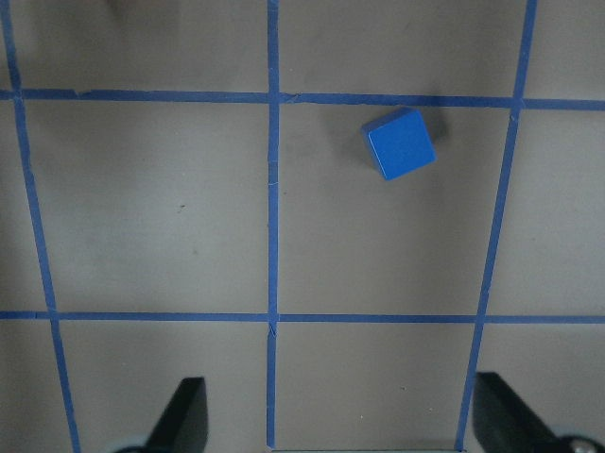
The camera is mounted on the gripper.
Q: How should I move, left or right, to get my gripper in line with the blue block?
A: right
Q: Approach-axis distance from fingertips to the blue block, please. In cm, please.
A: 23.9 centimeters
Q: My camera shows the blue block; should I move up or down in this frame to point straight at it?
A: up
